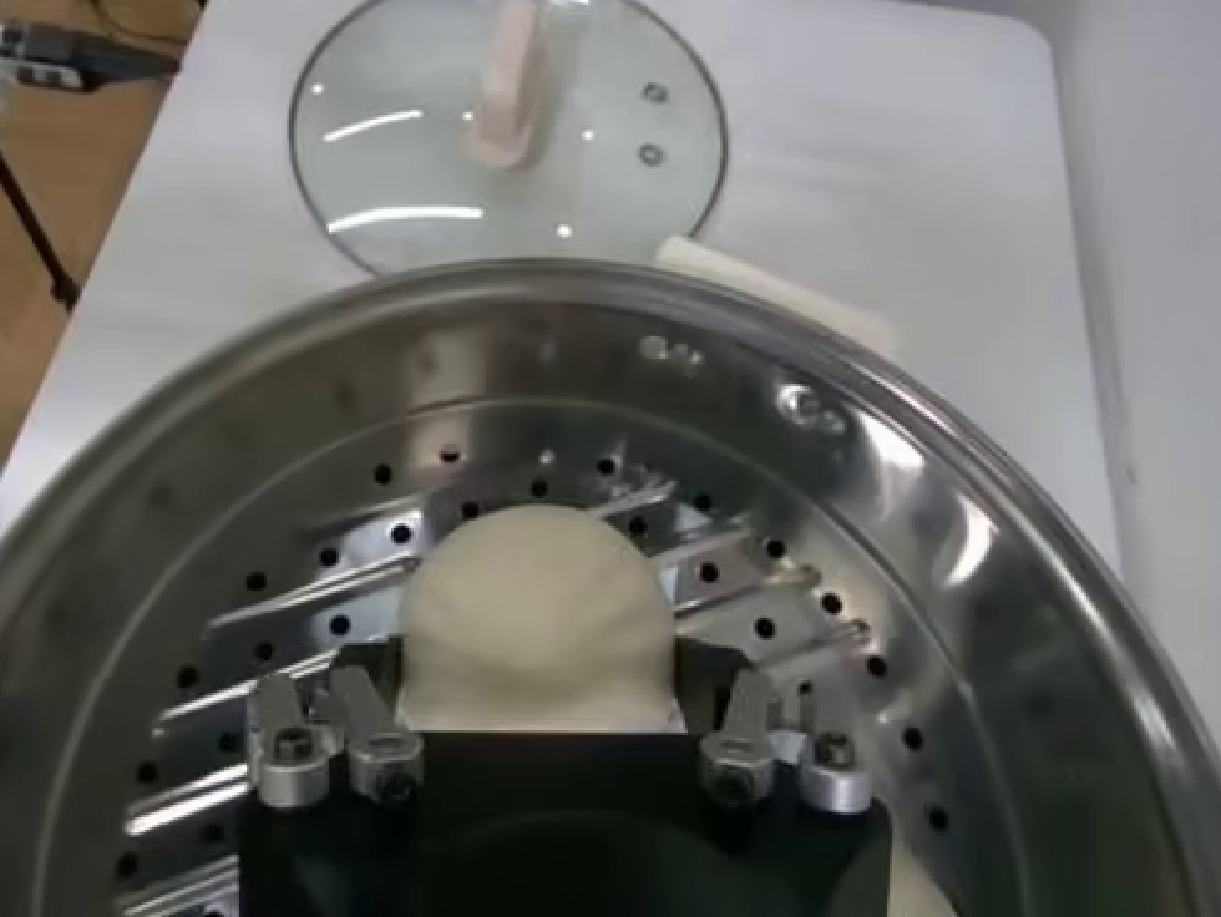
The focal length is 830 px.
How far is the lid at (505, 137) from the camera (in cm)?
52.6
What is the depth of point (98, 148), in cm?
152.8
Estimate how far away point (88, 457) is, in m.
0.202
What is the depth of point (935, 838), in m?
0.235
